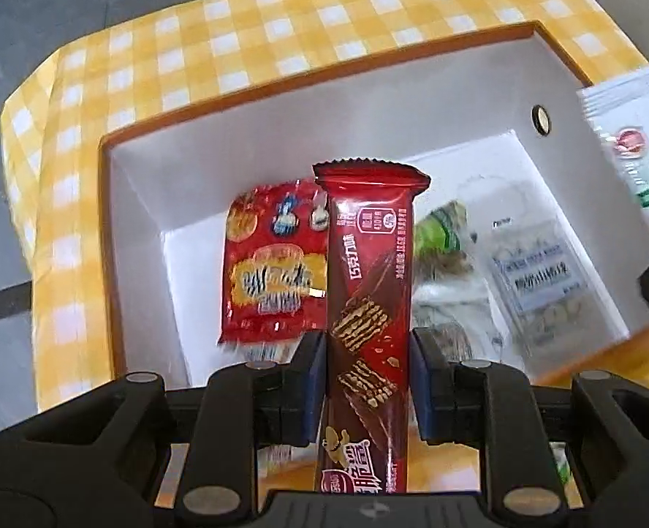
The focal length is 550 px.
Input: distance camera the point at 286,261
I need it in millimetres.
Output: 352 mm
Input: Depth reading at the point at 155,145 (millimetres)?
Output: 321 mm
Input: what is distance between the point at 220,257 and the point at 525,304
I need it in millimetres.
Output: 213 mm
Input: Quick check: how far is the point at 286,261 from the point at 52,296 (millimetres)?
Output: 192 mm
Input: How far away from the viewer does the point at 525,304 sit (millimetres)?
Output: 338 mm
Input: Determine the distance from the point at 2,211 to the point at 155,145. I need it in millimetres.
Output: 849 mm
